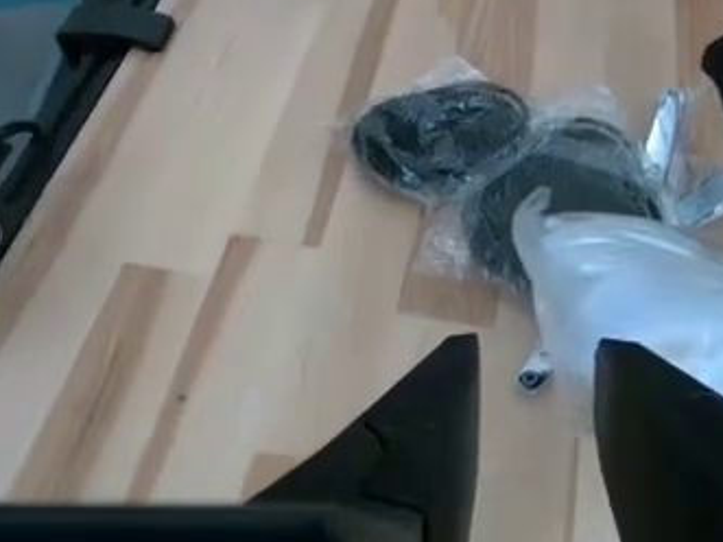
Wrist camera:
Now determine: the spot at [256, 512] or the silvery packet located at [682, 171], which is farther from the camera? Reply in plain English.
The silvery packet located at [682, 171] is the farther one.

Give me the range from the camera to the spot at [673, 425]. No need to be exact. Reply in plain English.
That's 7 centimeters.

At what distance from the camera does the spot at [88, 425] appear? No need to be exact. Reply in plain English.
Roughly 31 centimeters from the viewpoint.

Is it the spot at [676, 422] or the spot at [481, 208] that's closer to the camera? Reply in plain English.
It looks like the spot at [676, 422] is nearer.

Which is nearer to the camera, would you say: the spot at [483, 204] or the spot at [258, 1]? Reply in plain English.
Closer: the spot at [483, 204]

Could you tell me how far apart the spot at [258, 1] and the silvery packet located at [682, 171] really are? No need to be exact. Reply in plain English.
roughly 28 centimeters

Now find how far the spot at [88, 425] is from the spot at [481, 208]. No need to be exact. Reply in plain English.
Around 19 centimeters, point to point.

